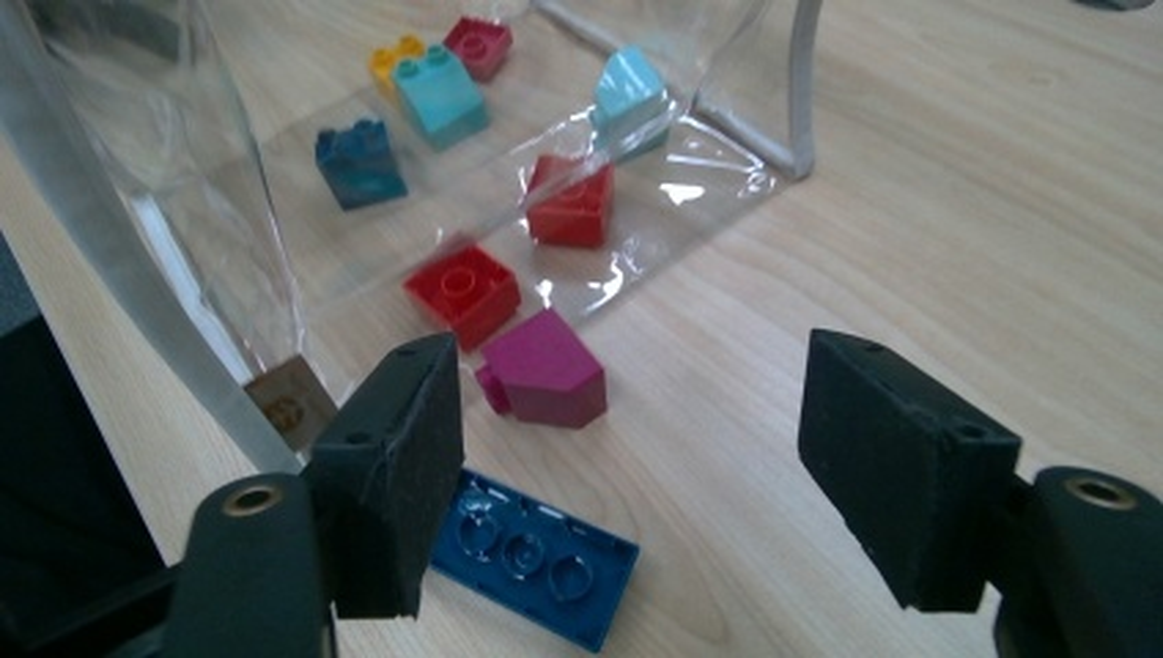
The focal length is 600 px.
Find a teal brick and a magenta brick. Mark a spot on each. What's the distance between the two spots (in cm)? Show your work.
Teal brick: at (442, 91), depth ≈ 28.2 cm
Magenta brick: at (544, 376), depth ≈ 19.0 cm
Difference across the image ≈ 13.9 cm
Depth difference = 28.2 - 19.0 = 9.2 cm
Straight-line distance = √(difference across the image² + depth difference²) = √(13.9² + 9.2²) = 16.7 cm
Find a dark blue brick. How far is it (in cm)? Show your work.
Location: (360, 163)
Opposite edges: (346, 128), (370, 204)
Span in the image = √((370 - 346)² + (204 - 128)²) = 80 px
Real span ≈ 3.4 cm
Distance = focal length × real span / span in the image = 600 × 3.4 / 80 = 25.5 cm
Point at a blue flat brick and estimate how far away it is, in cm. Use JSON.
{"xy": [536, 557], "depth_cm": 17.7}
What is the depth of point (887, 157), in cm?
27.0
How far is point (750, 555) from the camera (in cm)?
18.6
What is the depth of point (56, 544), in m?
0.292
